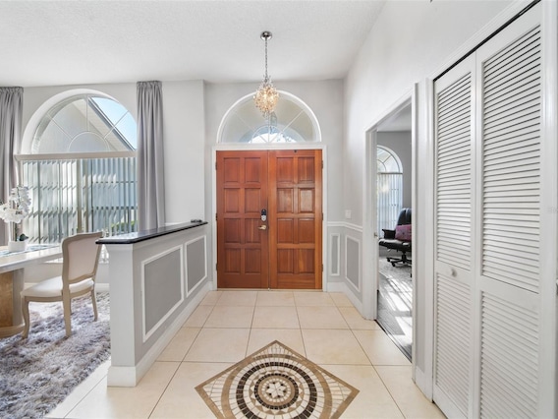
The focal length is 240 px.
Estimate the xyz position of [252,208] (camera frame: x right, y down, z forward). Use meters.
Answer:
(-0.42, -0.02, 3.67)

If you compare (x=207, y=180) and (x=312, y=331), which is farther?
(x=207, y=180)

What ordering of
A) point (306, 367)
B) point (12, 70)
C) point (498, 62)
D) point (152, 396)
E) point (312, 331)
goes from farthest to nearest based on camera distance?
1. point (12, 70)
2. point (312, 331)
3. point (306, 367)
4. point (152, 396)
5. point (498, 62)

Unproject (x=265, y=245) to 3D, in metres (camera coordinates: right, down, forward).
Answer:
(-0.22, 0.56, 3.69)

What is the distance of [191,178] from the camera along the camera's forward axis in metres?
3.59

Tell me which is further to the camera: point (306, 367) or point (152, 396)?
point (306, 367)

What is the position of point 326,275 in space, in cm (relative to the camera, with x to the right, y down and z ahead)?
(72, 102, 370)

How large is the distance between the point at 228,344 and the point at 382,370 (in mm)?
1332

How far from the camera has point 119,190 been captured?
12.2 ft

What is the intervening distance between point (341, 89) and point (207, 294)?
372 centimetres

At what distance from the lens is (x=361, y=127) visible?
2973 millimetres

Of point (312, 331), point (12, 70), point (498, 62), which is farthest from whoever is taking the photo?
point (12, 70)

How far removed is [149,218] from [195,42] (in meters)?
2.42

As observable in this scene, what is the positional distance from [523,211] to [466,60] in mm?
876

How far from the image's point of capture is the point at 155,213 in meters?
3.51

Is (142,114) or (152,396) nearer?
(152,396)

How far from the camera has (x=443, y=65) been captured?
1515 mm

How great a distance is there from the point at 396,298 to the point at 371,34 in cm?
330

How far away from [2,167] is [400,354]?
595 centimetres

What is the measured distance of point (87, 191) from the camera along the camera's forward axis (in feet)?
12.2

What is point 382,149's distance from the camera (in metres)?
6.13

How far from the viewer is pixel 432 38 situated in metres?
1.62

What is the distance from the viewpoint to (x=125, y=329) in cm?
170
